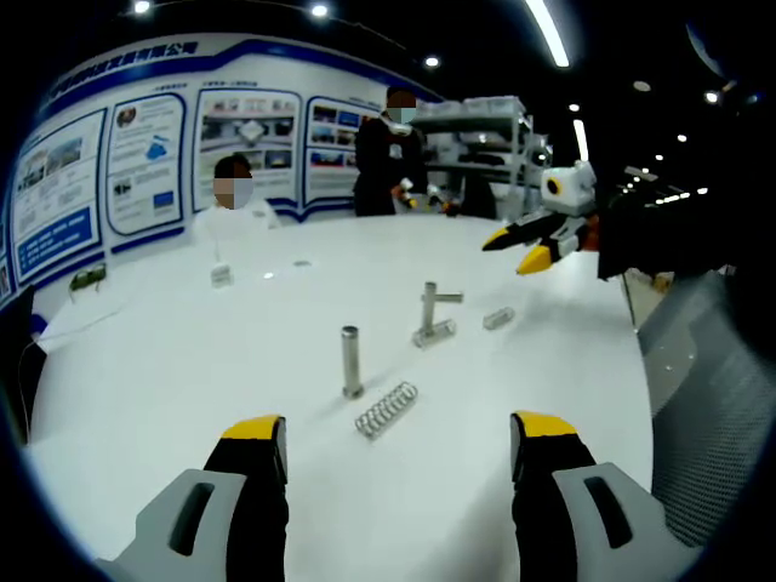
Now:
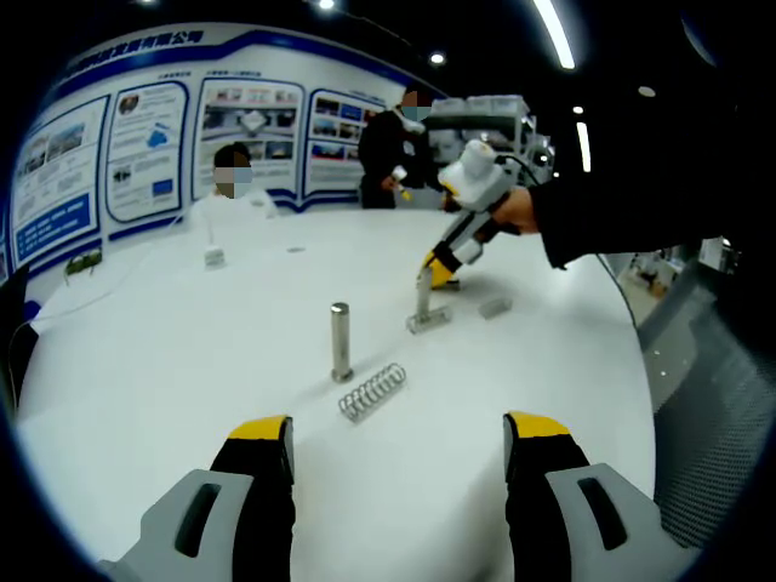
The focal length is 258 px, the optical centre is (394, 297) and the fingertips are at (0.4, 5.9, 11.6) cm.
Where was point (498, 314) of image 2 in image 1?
[502, 325]
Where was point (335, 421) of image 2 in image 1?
[351, 439]
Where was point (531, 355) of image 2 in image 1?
[534, 366]
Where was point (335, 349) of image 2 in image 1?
[345, 369]
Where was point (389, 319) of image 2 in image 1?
[396, 335]
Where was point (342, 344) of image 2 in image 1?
[354, 366]
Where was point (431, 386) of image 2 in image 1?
[441, 401]
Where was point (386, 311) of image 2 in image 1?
[392, 326]
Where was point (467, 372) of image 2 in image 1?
[473, 385]
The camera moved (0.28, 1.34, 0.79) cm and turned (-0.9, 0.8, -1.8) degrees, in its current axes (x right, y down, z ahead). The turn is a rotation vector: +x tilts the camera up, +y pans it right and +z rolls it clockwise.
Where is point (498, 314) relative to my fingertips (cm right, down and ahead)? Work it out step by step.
Same point in image 1: (502, 325)
Lens distortion: too large to triangulate
Estimated depth: about 29.5 cm
Right of the camera: about 12.7 cm
Down from the camera: about 2.1 cm
Offset = (right, down, depth) - fingertips = (12.7, 2.1, 29.5) - (0.4, 5.9, 11.6) = (12.3, -3.8, 17.9) cm
If I closed now, would that point be between the fingertips? no
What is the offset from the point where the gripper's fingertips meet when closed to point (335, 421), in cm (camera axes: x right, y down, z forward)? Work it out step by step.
Same point in image 1: (351, 439)
Lens distortion: too large to triangulate
Estimated depth: about 14.3 cm
Right of the camera: about -3.6 cm
Down from the camera: about 7.7 cm
Offset = (right, down, depth) - fingertips = (-3.6, 7.7, 14.3) - (0.4, 5.9, 11.6) = (-4.0, 1.8, 2.7) cm
If I closed now, would that point be between the fingertips? no
